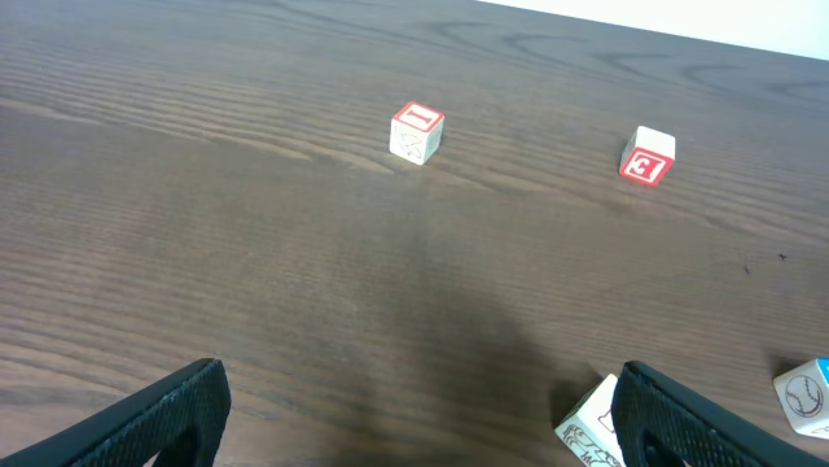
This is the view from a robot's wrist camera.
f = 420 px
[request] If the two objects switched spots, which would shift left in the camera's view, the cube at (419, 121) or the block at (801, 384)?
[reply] the block
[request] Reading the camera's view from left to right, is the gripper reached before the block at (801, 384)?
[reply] yes
